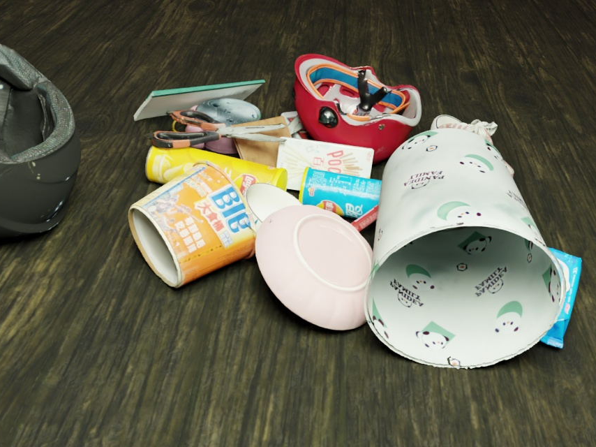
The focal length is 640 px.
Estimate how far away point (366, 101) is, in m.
1.08
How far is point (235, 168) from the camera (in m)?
0.98
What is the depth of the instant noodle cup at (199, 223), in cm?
84.6
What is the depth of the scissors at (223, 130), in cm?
103.8
